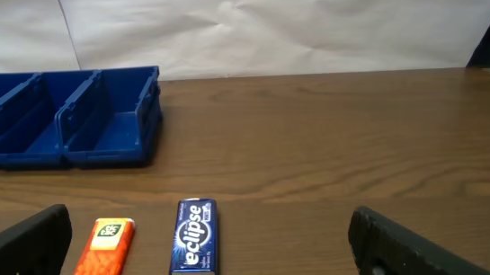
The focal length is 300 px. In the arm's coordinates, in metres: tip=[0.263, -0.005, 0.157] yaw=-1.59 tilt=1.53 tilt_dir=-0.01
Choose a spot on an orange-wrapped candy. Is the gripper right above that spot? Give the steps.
Orange-wrapped candy: pixel (104, 252)
Going straight down, the gripper lands: below the image
Gap right in the image ≈ -0.107 m
Gap up in the image ≈ 0.087 m
Image right, in the arm's axes = (cos(yaw), sin(yaw)) = (cos(-1.59), sin(-1.59)) = (-0.019, -1.000)
Image up, in the arm's axes = (-sin(yaw), cos(yaw)) = (1.000, -0.019)
Move = gap right × image right + gap up × image up = -0.107 × (-0.019, -1.000) + 0.087 × (1.000, -0.019) = (0.089, 0.105) m
Target = tip + move = (0.263, -0.005) + (0.089, 0.105) = (0.352, 0.100) m
Length of the move = √(0.089² + 0.105²) = 0.138 m
Lined up (within 0.02 m)? 0.138 ≥ 0.02, so no
